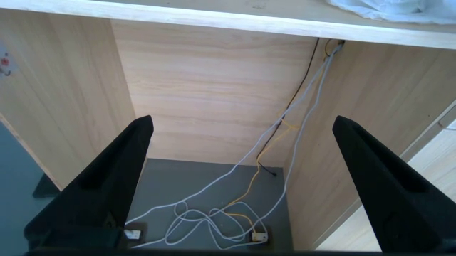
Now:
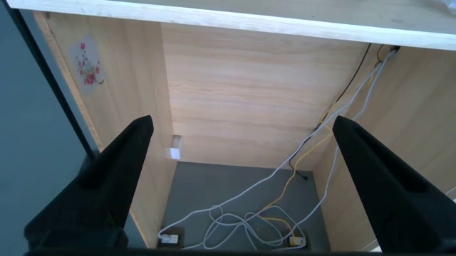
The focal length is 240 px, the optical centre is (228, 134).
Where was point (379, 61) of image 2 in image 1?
[327, 55]
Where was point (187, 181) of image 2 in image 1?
[155, 177]
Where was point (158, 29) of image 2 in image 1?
[108, 25]
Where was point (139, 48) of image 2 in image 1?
[75, 41]
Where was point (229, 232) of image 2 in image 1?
[191, 228]
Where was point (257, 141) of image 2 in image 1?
[223, 137]
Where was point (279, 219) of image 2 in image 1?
[242, 215]
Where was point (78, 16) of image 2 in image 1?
out of view
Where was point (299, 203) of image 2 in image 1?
[265, 199]
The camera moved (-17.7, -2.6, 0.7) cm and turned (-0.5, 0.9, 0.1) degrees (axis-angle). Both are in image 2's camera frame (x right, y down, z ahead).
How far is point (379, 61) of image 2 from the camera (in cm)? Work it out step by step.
Match in image 1: (327, 55)
Lens distortion: small
With the camera's turn undone = (327, 55) rotated by (0.5, -0.9, -0.1) degrees = (323, 53)
Disparity in x = 323 - 379 = -56 px
Pixels from centre = 323 - 228 = 95 px
Depth = (focal length * move right - pixels from centre * move ahead) / disparity = (240 * (-17.7) - 95 * 0.7) / (-56) = (-4248 - 66.5) / (-56) = -4314.5 / (-56) = 77.0 cm
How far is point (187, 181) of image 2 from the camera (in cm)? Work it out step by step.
Match in image 1: (155, 177)
Lens distortion: small
With the camera's turn undone = (155, 177) rotated by (0.5, -0.9, -0.1) degrees = (151, 175)
Disparity in x = 151 - 187 = -36 px
Pixels from centre = 151 - 228 = -77 px
Depth = (focal length * move right - pixels from centre * move ahead) / disparity = (240 * (-17.7) - (-77) * 0.7) / (-36) = (-4248 - (-53.9)) / (-36) = -4194.1 / (-36) = 116.5 cm
